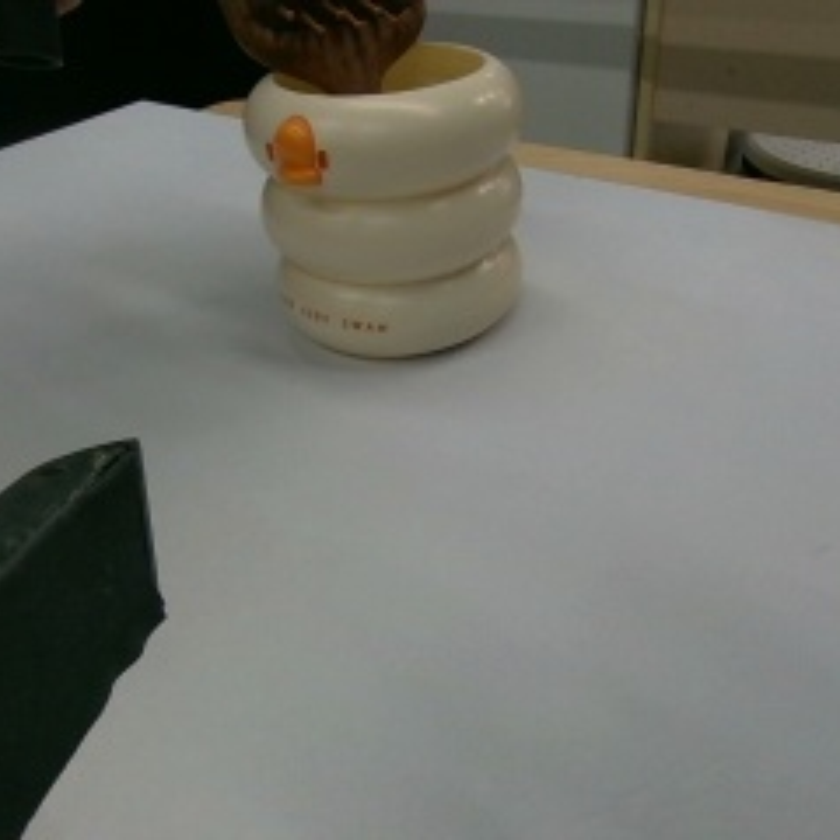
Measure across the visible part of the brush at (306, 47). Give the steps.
Actual size ≈ 6.3 cm
Opposite edges: (239, 47), (411, 47)
Size in pixels = 411 - 239 = 172 px
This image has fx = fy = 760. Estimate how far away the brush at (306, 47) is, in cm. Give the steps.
Depth = focal length × actual size / size in pixels = 760 × 6.3 / 172 = 27.8 cm
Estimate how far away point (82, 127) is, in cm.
59.0
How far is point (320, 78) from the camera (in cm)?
27.7
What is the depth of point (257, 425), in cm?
27.6
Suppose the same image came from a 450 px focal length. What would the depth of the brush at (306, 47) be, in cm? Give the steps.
Depth = focal length × actual size / size in pixels = 450 × 6.3 / 172 = 16.5 cm
